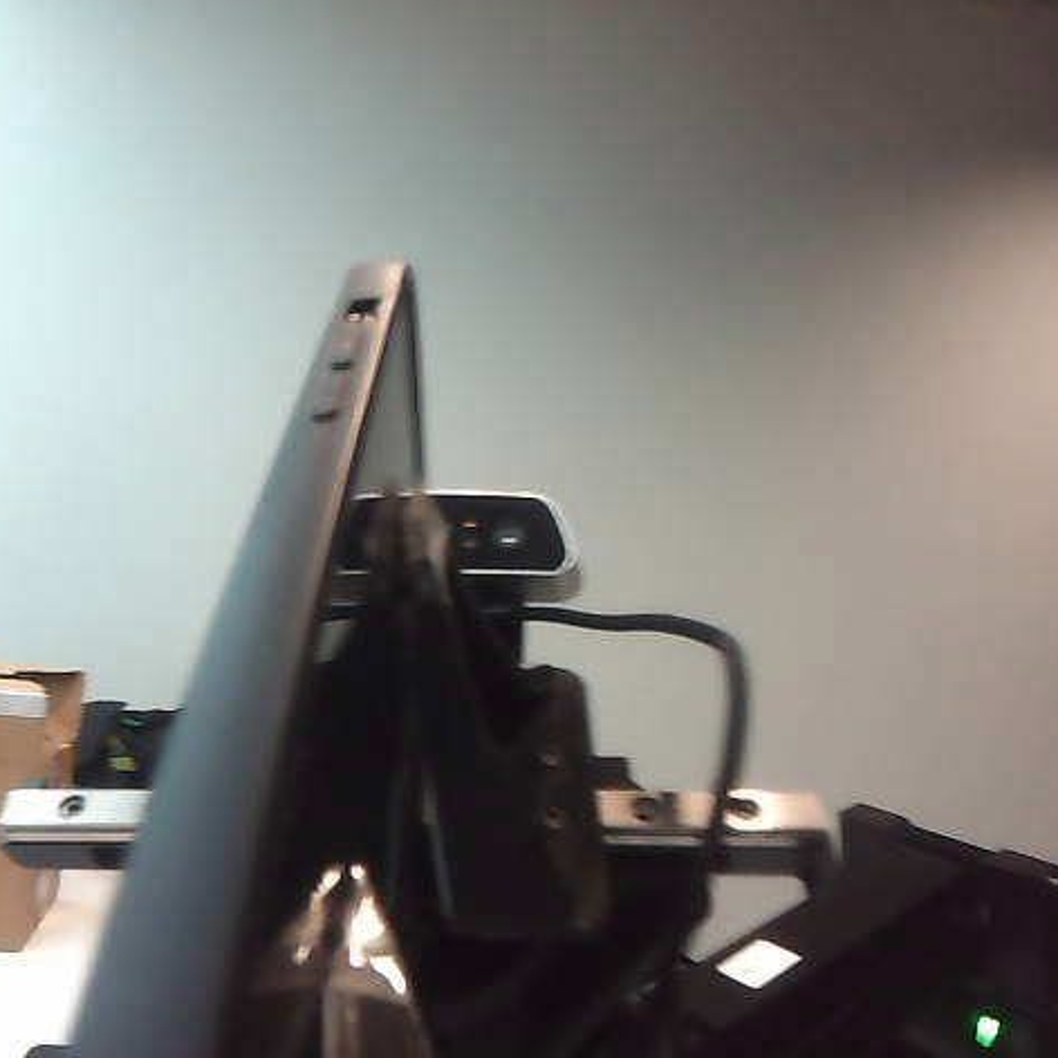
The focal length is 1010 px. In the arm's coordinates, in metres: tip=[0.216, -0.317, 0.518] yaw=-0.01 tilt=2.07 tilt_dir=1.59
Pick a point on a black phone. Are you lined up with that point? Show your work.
Black phone: at (288, 633)
Going straight down, the gripper lands at: (287, 929)
Gap right in the image ~ -0.002 m
Gap up in the image ~ -0.001 m
Image right, in the arm's axes = (cos(yaw), sin(yaw)) = (cos(-0.01), sin(-0.01)) = (1.000, -0.010)
Image up, in the arm's axes = (-sin(yaw), cos(yaw)) = (0.010, 1.000)
Move = gap right * image right + gap up * image up = -0.002 * (1.000, -0.010) + (-0.001) * (0.010, 1.000) = (-0.002, -0.001) m
Target = tip + move = (0.216, -0.317) + (-0.002, -0.001) = (0.214, -0.318) m
Distance to move = sqrt((-0.002)**2 + (-0.001)**2) = 0.002 m
Lined up (within 0.02 m)? 0.002 < 0.02, so yes
